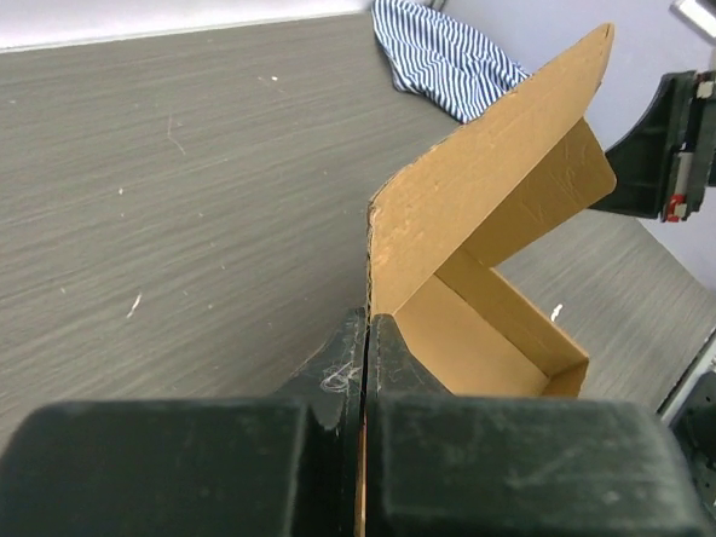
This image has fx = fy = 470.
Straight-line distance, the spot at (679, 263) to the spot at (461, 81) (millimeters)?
427
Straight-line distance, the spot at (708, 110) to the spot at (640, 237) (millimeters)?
448
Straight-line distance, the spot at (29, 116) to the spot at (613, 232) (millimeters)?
729
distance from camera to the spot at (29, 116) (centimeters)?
46.3
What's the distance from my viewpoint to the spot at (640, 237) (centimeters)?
68.9
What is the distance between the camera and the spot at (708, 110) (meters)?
0.292
